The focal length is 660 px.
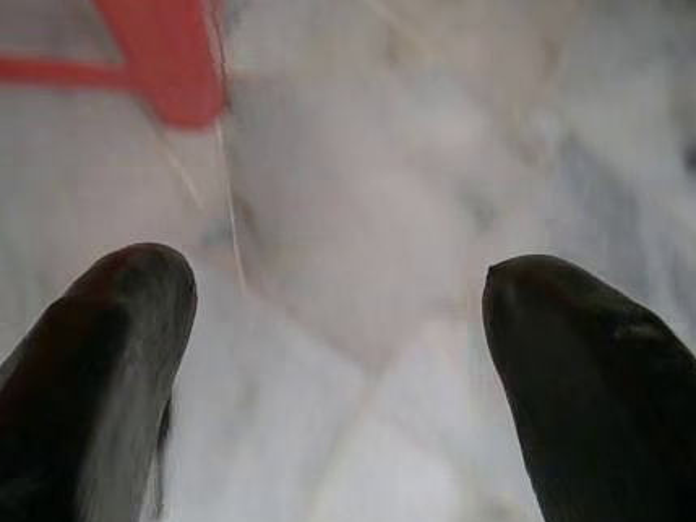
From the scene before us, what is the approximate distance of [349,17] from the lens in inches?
25.97

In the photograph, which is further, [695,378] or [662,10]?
[662,10]

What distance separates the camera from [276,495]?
2.154 ft

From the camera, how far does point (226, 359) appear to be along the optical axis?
0.643 metres

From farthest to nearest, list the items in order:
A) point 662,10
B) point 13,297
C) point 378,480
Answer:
1. point 662,10
2. point 378,480
3. point 13,297

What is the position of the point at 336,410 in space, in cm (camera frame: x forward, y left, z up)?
(66.9, 1.4, -15.3)

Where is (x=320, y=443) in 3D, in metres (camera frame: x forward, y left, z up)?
(0.666, 0.030, -0.185)

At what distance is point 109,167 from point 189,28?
0.810 feet

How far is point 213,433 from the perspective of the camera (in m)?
0.641

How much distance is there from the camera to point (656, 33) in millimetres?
777

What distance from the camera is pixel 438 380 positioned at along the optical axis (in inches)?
27.27

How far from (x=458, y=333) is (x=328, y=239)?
17.0 centimetres

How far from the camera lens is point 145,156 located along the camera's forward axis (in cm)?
61.9

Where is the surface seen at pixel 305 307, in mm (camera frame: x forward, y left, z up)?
(659, 45, -46)

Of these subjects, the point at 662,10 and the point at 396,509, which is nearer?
the point at 396,509

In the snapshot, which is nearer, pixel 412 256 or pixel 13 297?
pixel 13 297

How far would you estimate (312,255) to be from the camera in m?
0.659

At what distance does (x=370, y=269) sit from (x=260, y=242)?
117 millimetres

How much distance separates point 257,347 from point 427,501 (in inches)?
9.54

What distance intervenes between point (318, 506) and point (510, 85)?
0.482 m

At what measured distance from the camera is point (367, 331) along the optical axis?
674 mm

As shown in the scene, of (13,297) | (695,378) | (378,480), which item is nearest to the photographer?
(695,378)

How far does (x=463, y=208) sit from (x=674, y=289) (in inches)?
10.10
